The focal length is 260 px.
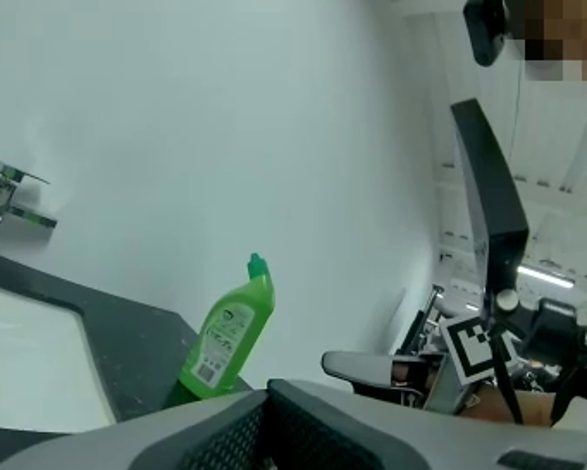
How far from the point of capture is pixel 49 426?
0.146 meters

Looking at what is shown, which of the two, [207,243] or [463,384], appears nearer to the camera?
[463,384]

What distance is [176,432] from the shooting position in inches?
2.43

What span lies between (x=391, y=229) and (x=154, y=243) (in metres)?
1.666

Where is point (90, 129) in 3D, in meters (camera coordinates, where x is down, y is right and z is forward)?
(-0.225, -0.408, 0.425)

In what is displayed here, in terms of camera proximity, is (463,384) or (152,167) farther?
(152,167)

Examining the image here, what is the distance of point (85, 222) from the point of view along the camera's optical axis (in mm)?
458

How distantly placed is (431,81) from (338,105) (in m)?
1.300

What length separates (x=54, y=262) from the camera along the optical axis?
1.362ft

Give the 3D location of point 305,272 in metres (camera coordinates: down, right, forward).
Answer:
(0.166, 0.054, 1.133)

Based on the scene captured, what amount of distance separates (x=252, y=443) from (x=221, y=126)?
71.6 cm

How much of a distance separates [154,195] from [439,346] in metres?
0.623

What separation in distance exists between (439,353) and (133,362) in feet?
1.335

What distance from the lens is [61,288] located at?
38.8 centimetres

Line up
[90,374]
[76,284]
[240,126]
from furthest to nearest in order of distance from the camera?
1. [240,126]
2. [76,284]
3. [90,374]

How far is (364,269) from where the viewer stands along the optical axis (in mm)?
1641

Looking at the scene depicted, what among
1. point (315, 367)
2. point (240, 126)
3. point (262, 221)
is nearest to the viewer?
point (240, 126)

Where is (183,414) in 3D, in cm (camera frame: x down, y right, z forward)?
(6.3, -3.8, 7.4)

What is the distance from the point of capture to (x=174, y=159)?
23.11 inches

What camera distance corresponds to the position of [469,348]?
0.688ft

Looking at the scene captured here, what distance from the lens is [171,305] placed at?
66.3cm

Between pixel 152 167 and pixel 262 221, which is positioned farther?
pixel 262 221

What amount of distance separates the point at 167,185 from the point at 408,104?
168.0 centimetres
